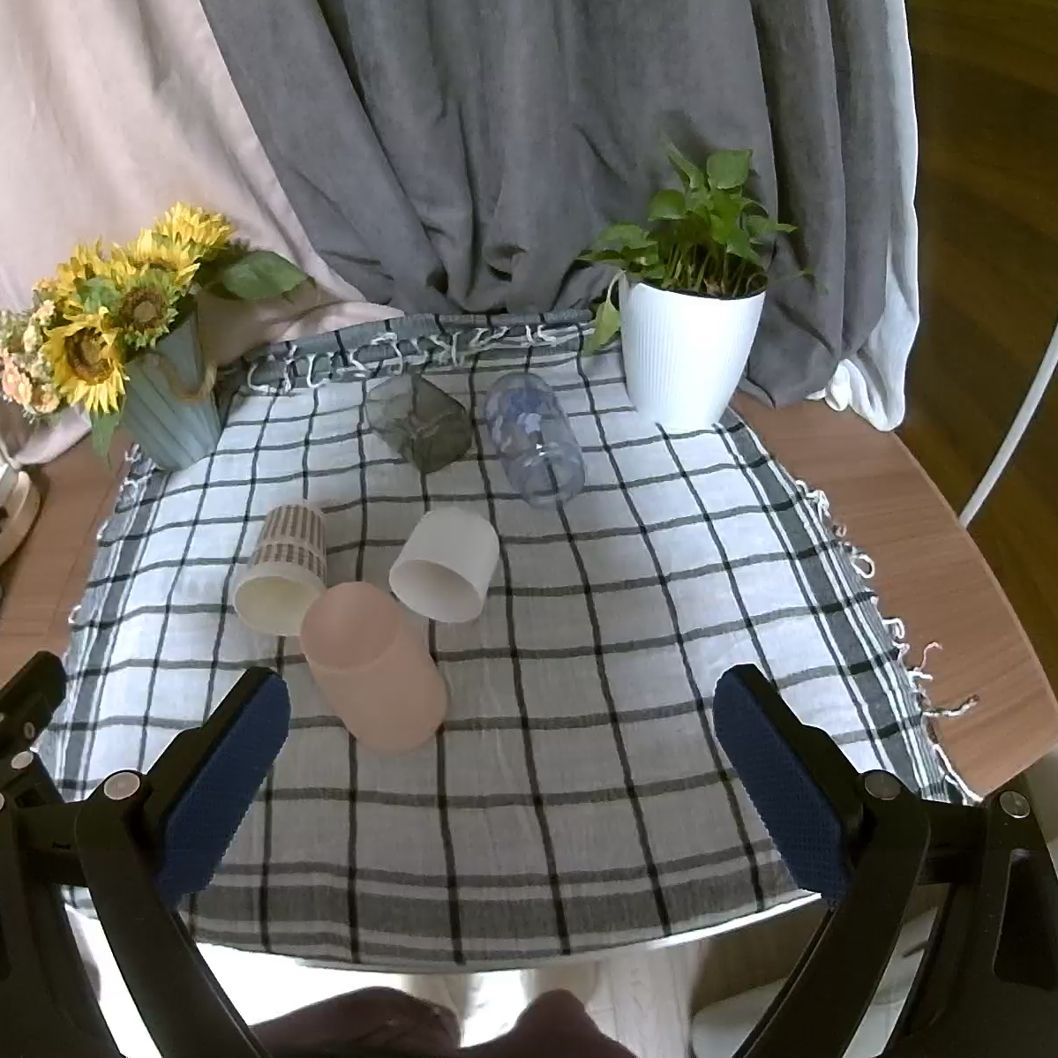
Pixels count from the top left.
> How much jaw opening does the white cup @ (x=446, y=566) require?
6.4 centimetres.
> Please tell me whether the pink cup @ (x=367, y=657) or the white cup @ (x=446, y=566) is farther from the camera.
The white cup.
